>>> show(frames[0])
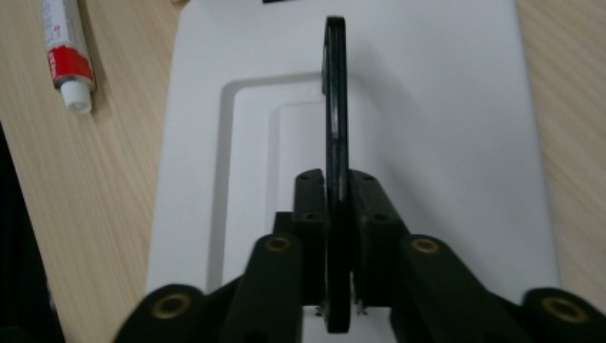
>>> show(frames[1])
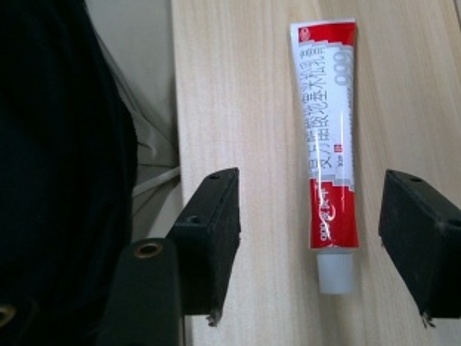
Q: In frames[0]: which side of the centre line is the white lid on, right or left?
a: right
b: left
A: b
